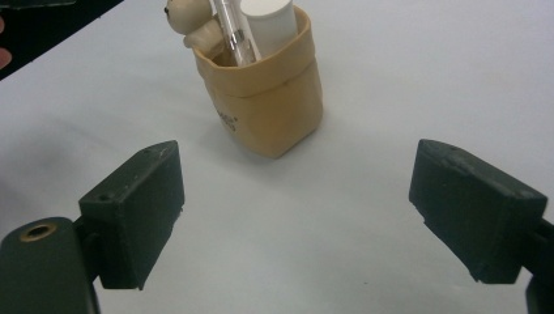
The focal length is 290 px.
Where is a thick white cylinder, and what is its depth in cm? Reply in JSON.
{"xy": [269, 13], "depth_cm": 13.0}
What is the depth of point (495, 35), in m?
0.228
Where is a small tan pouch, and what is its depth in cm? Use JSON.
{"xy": [264, 93], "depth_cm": 15.6}
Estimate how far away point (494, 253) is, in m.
0.064
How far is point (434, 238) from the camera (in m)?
0.145
